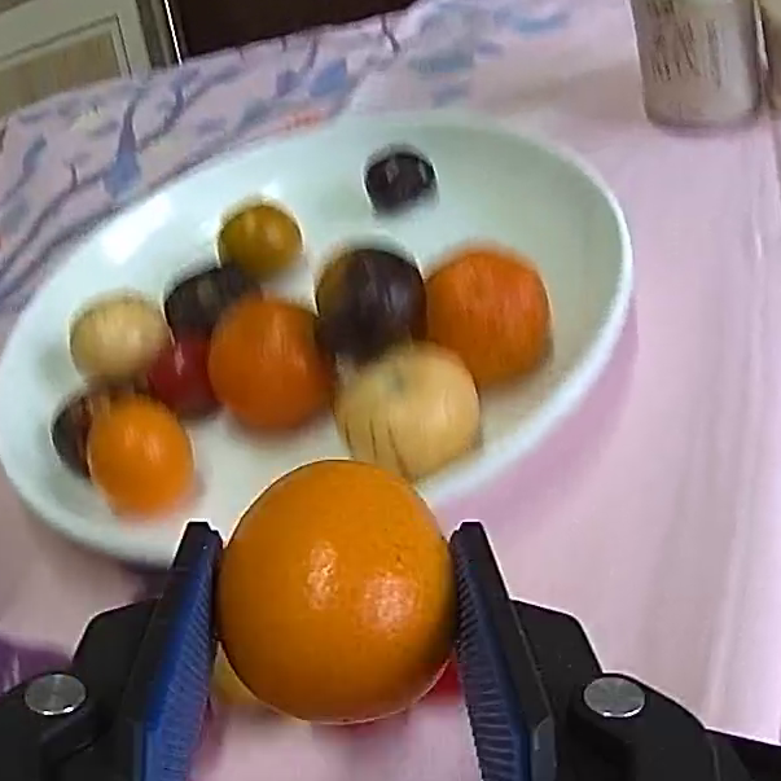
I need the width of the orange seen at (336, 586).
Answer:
Maybe 3.3 centimetres.
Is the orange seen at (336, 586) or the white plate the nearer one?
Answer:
The orange is nearer the lens.
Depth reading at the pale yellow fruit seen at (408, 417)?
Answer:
Its depth is about 22.9 centimetres.
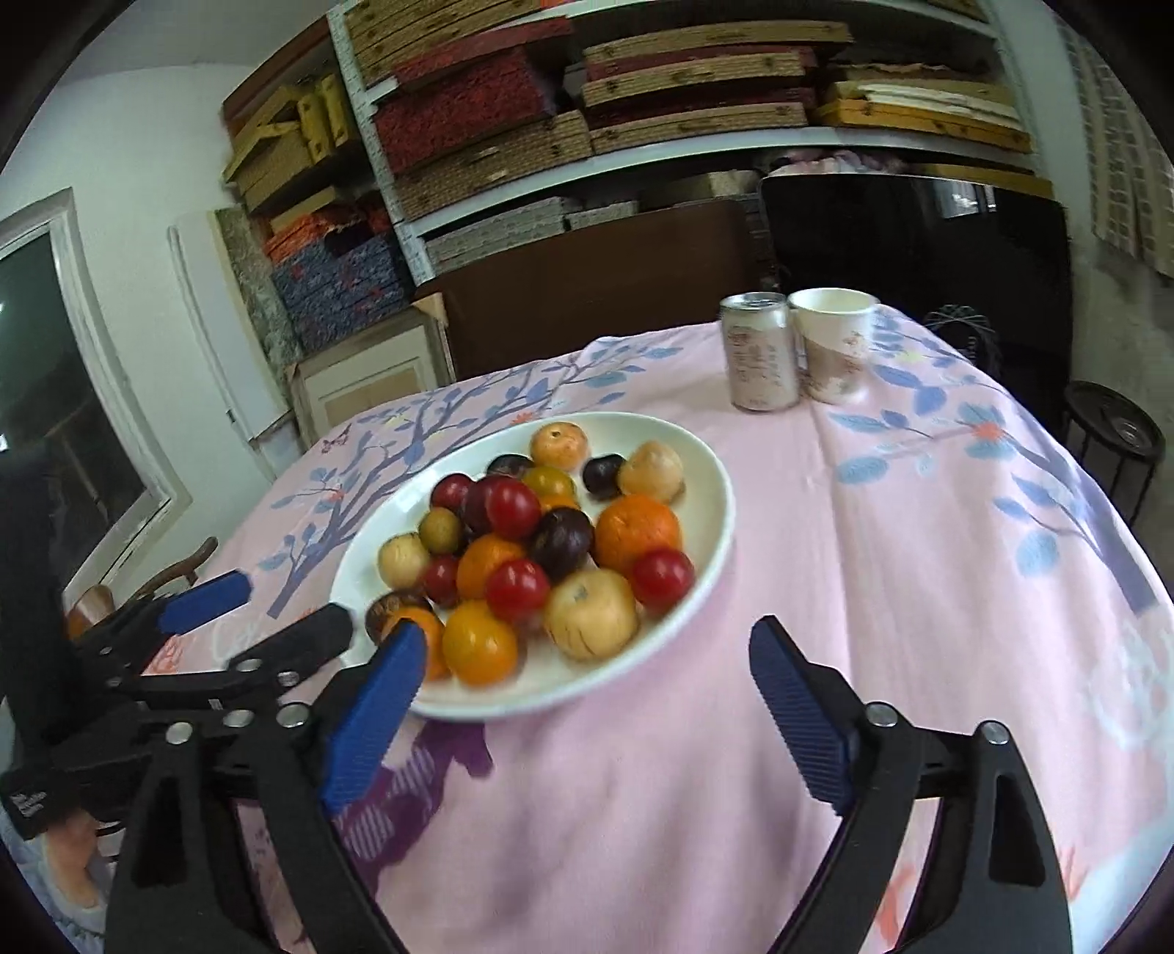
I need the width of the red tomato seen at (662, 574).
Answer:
Maybe 2.8 centimetres.
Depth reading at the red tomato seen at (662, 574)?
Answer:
Its depth is about 18.7 centimetres.
